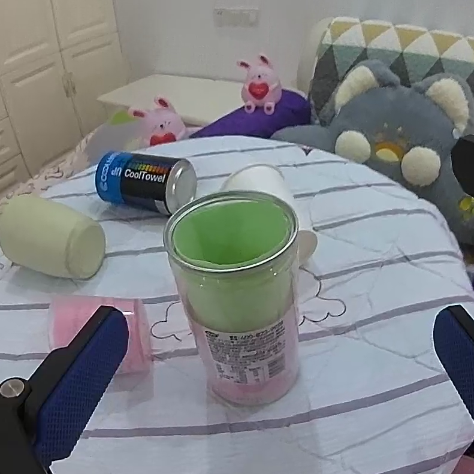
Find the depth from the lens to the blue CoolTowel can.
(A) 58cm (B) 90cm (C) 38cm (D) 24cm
(C) 38cm
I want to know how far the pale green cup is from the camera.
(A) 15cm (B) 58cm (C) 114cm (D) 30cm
(D) 30cm
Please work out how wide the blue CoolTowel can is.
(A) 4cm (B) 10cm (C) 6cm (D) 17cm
(C) 6cm
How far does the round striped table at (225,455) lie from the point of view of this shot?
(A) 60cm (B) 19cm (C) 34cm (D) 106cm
(B) 19cm
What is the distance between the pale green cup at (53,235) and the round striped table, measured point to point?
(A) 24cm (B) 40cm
(A) 24cm
